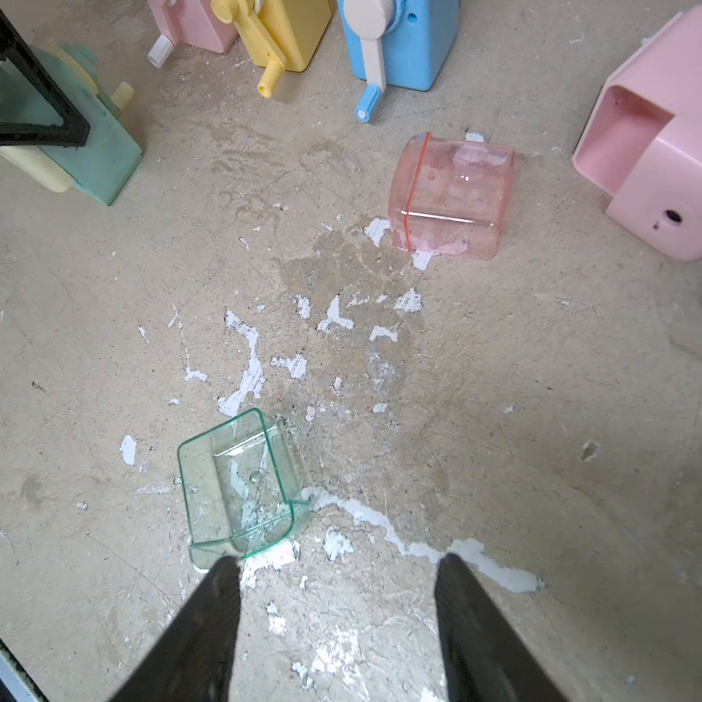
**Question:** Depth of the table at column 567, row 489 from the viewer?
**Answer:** 18.4 cm

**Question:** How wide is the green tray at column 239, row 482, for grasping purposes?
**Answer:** 6.8 cm

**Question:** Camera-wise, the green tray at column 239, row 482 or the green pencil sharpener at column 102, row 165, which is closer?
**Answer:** The green tray

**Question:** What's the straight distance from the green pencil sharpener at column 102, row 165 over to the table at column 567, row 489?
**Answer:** 34.6 cm

